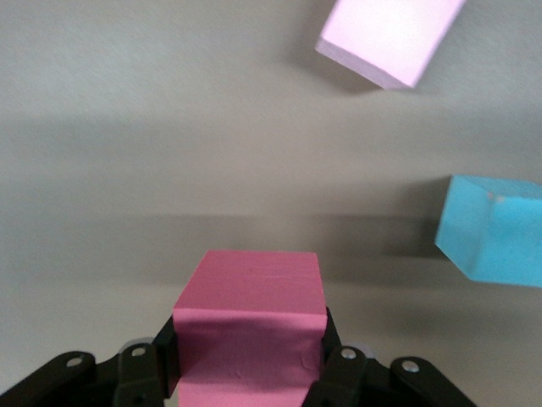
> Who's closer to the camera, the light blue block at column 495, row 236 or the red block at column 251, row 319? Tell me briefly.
The red block, it seems.
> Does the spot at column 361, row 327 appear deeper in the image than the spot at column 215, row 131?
Yes
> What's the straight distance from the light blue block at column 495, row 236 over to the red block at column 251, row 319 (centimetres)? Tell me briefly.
approx 18.0 centimetres
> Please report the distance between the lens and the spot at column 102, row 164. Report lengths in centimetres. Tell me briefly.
Its depth is about 27.3 centimetres.
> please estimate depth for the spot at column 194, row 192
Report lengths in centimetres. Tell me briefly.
Somewhere near 27.6 centimetres.
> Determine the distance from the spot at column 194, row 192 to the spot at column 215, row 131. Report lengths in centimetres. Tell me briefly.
Around 5.4 centimetres, point to point.
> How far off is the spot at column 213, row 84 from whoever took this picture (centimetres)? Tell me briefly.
24.8 centimetres from the camera.
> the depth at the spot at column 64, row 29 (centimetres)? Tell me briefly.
24.1 centimetres.
